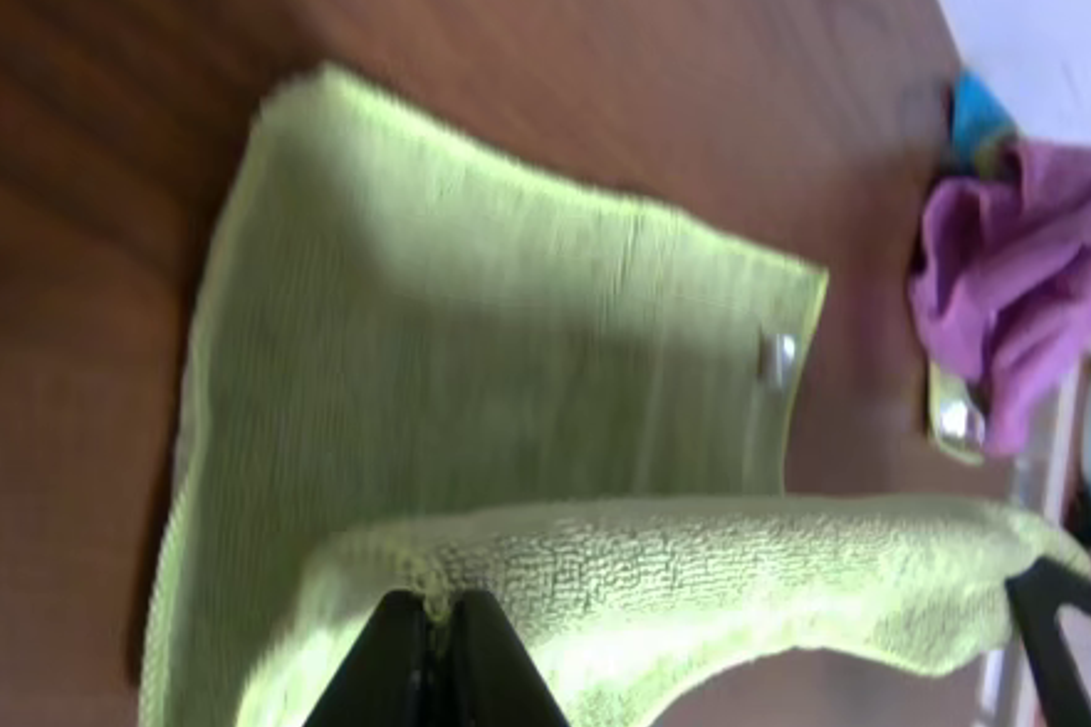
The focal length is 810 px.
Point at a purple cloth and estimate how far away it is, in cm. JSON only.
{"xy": [1015, 283], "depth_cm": 48.4}
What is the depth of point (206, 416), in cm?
16.3
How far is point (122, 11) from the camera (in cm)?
14.5
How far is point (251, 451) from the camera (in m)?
0.170
